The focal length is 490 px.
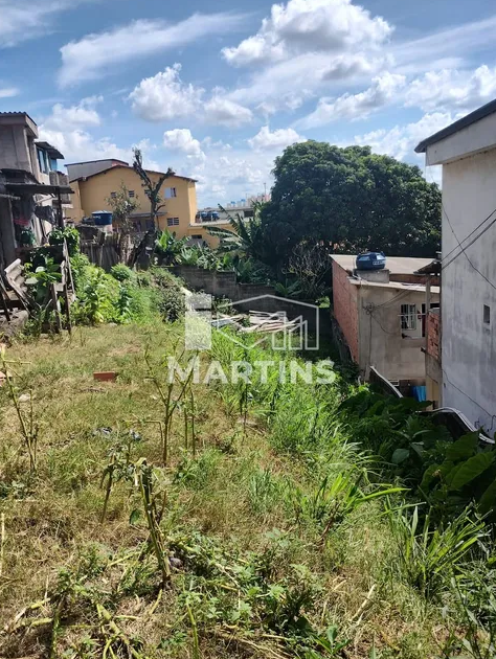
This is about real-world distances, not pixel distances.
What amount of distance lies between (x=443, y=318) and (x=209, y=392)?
17.3ft

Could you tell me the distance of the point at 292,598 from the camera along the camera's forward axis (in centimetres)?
251

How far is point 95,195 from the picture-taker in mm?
33449

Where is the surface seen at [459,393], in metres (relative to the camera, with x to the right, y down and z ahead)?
(3.70, 1.12, 8.52)

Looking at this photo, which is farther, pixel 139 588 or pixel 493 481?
pixel 493 481

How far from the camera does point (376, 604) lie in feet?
8.53

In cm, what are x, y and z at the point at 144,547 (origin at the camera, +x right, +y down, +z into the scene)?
(-60, 127, 286)

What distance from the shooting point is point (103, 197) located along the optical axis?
110 feet

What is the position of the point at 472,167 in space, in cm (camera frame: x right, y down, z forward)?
(335, -241, 731)

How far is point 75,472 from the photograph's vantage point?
369cm

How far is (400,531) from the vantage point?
10.5ft

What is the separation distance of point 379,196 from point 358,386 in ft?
42.7

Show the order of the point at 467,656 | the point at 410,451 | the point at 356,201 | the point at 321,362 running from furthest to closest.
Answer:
1. the point at 356,201
2. the point at 321,362
3. the point at 410,451
4. the point at 467,656

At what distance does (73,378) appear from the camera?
249 inches

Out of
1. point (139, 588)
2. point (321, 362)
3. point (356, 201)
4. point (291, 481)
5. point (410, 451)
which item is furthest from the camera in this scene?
point (356, 201)

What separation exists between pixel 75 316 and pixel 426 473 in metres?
8.05

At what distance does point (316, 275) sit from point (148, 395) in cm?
1523

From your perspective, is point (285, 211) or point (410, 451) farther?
point (285, 211)

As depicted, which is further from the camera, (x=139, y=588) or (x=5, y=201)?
(x=5, y=201)

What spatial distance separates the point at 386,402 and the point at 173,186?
30861mm

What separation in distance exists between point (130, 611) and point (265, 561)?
78 cm

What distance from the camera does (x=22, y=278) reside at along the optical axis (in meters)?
10.4

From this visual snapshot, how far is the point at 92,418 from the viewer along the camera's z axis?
15.9 feet
